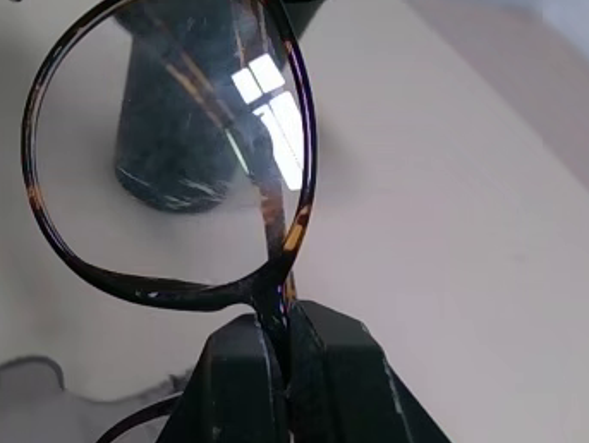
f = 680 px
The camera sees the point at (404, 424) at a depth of 6.8 cm.
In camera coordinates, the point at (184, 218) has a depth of 30.9 cm.
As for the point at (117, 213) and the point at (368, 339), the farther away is the point at (117, 213).
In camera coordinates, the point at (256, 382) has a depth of 7.2 cm.
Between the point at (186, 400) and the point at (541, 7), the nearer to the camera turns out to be the point at (186, 400).
